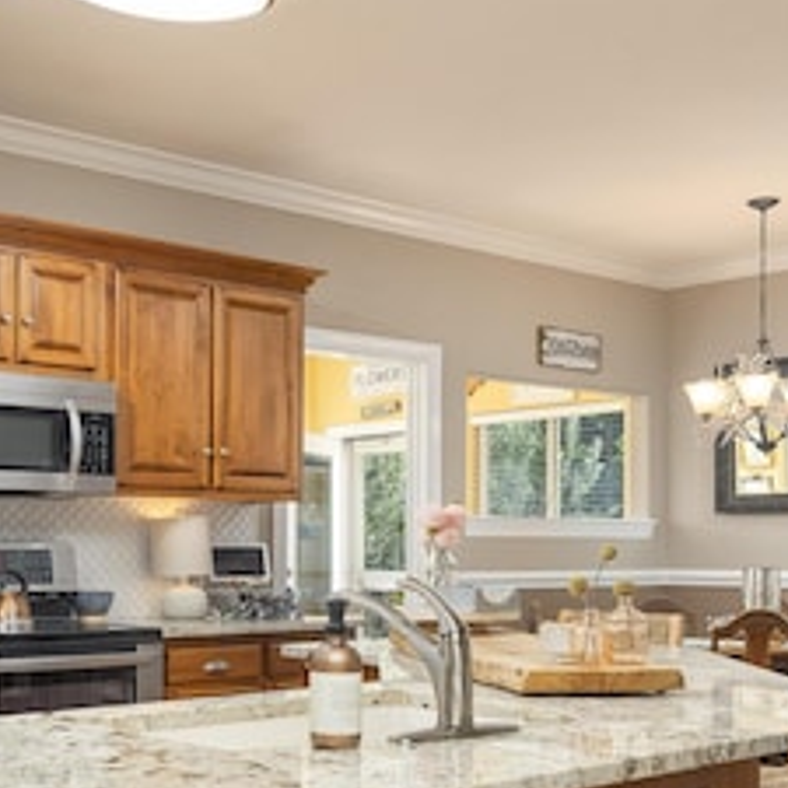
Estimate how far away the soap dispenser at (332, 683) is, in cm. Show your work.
Endpoints: (333, 598), (339, 751)
Actual size ≈ 22.3 cm
Size in pixels = √((339 − 333)² + (751 − 598)²) = 153 px
Focal length ≈ 1370 px
Distance from the camera = focal length × actual size ÷ size in pixels = 1370 × 22.3 ÷ 153 = 199.7 cm
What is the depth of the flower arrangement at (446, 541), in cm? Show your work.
Endpoints: (450, 503), (436, 586)
Actual size ≈ 15.5 cm
Size in pixels = √((450 − 436)² + (586 − 503)²) = 84 px
Distance from the camera = focal length × actual size ÷ size in pixels = 1370 × 15.5 ÷ 84 = 252.8 cm
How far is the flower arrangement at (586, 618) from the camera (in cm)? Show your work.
Endpoints: (604, 546), (604, 663)
Actual size ≈ 23.3 cm
Size in pixels = 663 − 546 = 117 px
Distance from the camera = focal length × actual size ÷ size in pixels = 1370 × 23.3 ÷ 117 = 272.8 cm
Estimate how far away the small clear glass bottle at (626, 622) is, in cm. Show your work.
Endpoints: (625, 581), (625, 663)
Actual size ≈ 16.9 cm
Size in pixels = 663 − 581 = 82 px
Distance from the camera = focal length × actual size ÷ size in pixels = 1370 × 16.9 ÷ 82 = 282.4 cm
